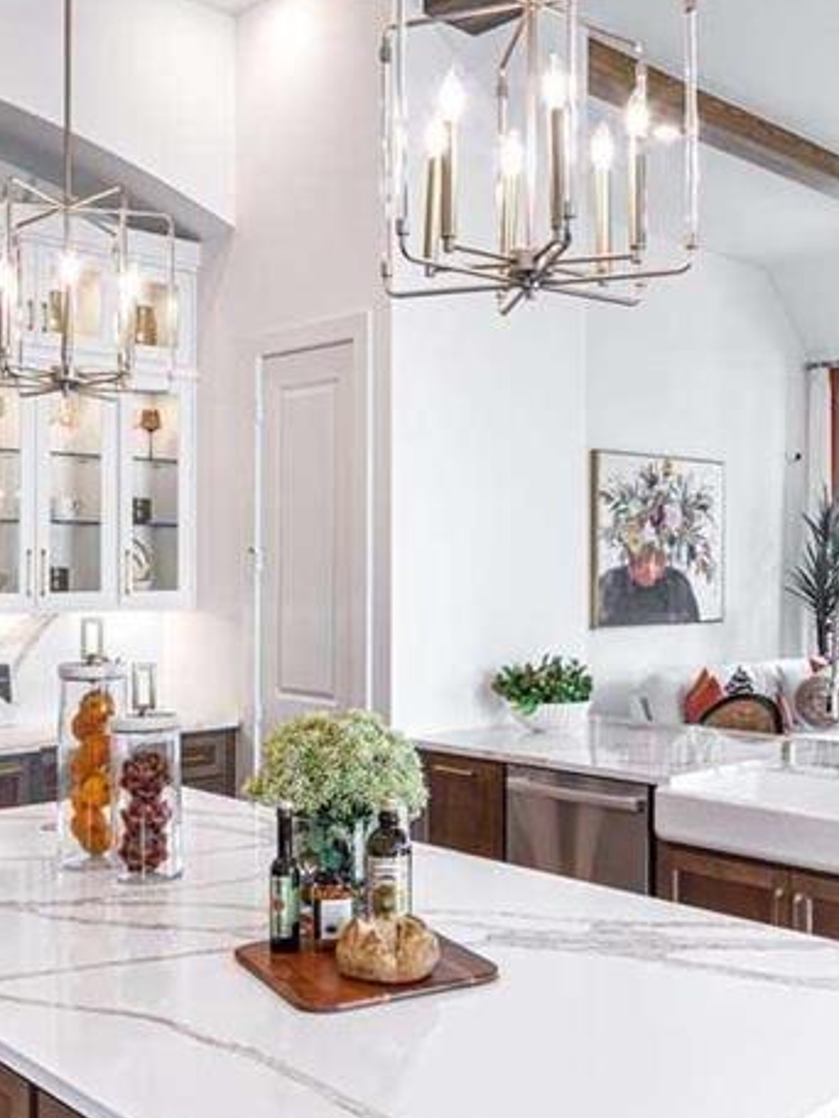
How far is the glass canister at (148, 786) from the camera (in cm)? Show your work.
Opposite edges: (148, 713), (150, 876)
Physical size ≈ 30.5 cm
Size in the image = √((150 − 148)² + (876 − 713)²) = 163 px
Focal length ≈ 1350 px
Depth = focal length × physical size / size in the image = 1350 × 30.5 / 163 = 252.6 cm
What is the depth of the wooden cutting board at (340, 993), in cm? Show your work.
Opposite edges: (247, 972), (499, 969)
Physical size ≈ 35.5 cm
Size in the image = √((499 − 247)² + (972 − 969)²) = 252 px
Depth = focal length × physical size / size in the image = 1350 × 35.5 / 252 = 190.2 cm
